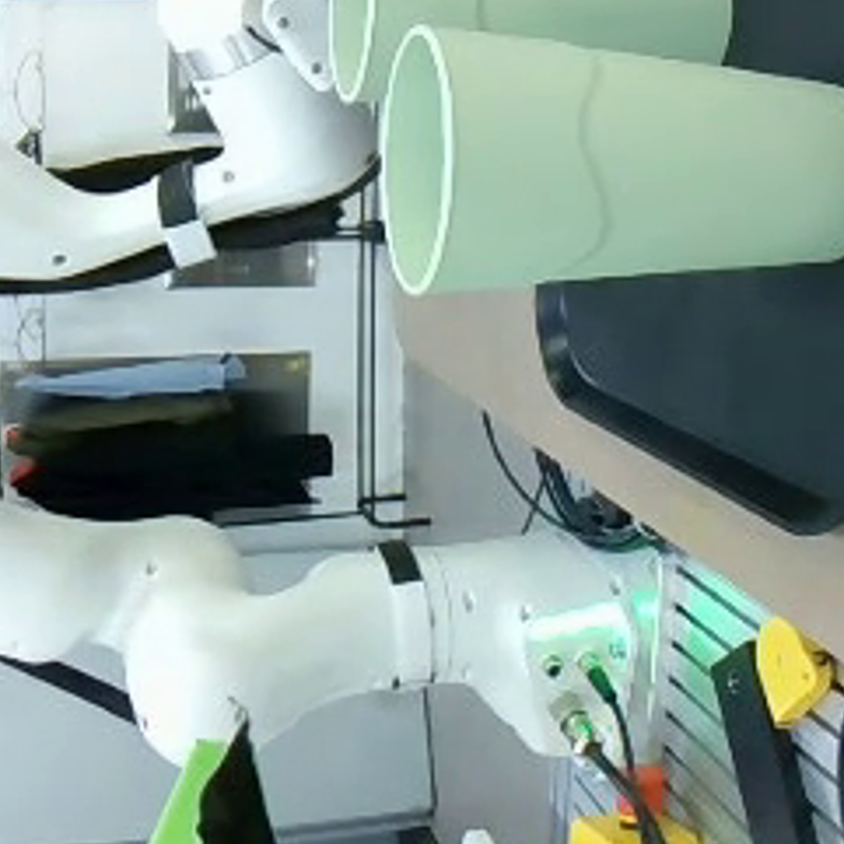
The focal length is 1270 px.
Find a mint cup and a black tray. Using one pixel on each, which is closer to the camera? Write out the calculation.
Mint cup: at (544, 162), depth ≈ 37.4 cm
Black tray: at (754, 376), depth ≈ 52.0 cm
Depths: 37.4 < 52.0
Answer: mint cup
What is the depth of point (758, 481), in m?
0.511
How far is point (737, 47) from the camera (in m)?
0.516
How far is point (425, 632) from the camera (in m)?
0.937
